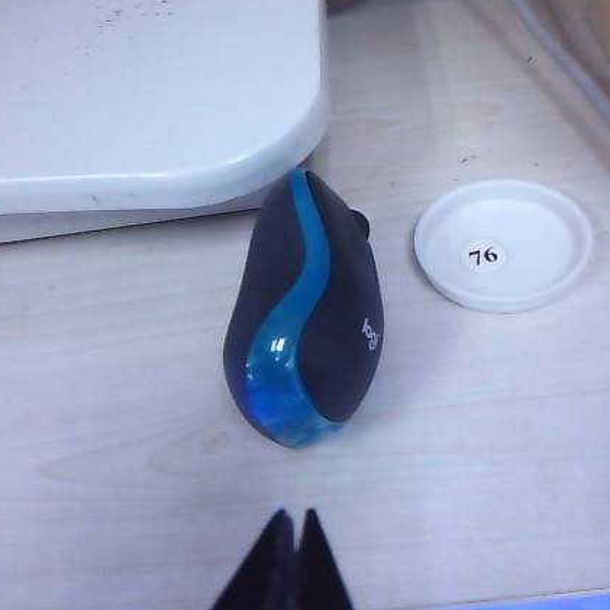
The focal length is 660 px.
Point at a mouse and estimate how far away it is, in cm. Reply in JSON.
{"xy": [303, 339], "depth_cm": 18.5}
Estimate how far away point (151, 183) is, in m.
0.24
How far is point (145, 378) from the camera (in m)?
0.24
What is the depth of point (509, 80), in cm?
32.7
